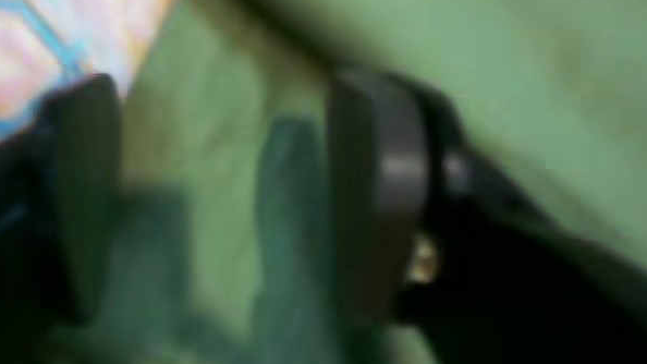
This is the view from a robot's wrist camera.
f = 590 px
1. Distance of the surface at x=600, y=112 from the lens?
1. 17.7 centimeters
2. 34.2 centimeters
1
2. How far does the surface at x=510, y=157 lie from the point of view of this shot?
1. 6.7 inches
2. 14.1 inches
1
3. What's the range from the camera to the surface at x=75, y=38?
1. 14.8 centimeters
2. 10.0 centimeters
1
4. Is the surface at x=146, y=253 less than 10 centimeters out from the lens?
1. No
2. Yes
1
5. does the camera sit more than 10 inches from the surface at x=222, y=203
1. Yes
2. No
2
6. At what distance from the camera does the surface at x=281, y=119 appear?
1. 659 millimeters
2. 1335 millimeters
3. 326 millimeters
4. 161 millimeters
4
